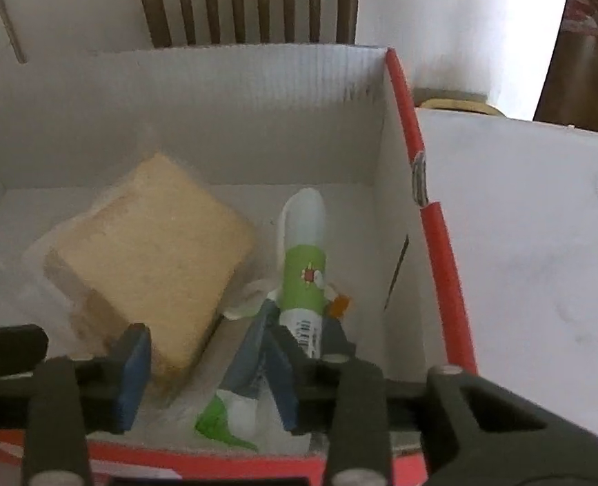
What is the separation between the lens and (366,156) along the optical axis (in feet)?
1.066

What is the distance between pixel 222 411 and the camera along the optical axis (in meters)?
0.195

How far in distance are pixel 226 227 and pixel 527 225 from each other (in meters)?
0.207

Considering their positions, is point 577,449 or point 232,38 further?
point 232,38

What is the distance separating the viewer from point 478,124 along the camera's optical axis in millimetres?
391

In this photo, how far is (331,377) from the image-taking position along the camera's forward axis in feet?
0.329

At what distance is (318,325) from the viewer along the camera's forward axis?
0.697 ft

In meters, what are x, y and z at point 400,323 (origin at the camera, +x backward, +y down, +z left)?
(-0.241, 0.038, -0.049)

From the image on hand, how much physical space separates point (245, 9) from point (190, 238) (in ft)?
2.902

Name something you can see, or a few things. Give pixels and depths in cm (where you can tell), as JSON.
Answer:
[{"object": "grey-blue packet", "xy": [256, 353]}, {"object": "white cardboard box", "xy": [166, 112], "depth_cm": 29.5}]

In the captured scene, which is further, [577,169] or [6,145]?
[577,169]

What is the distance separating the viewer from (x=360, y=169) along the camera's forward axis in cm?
33.4

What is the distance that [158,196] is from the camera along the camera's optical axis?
25.4 cm

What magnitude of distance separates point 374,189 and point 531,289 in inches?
4.82

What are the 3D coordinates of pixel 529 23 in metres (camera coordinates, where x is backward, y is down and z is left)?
(-1.028, -0.489, -0.555)

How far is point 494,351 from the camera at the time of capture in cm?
27.4

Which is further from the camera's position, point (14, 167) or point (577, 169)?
point (577, 169)

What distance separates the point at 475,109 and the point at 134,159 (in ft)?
3.412
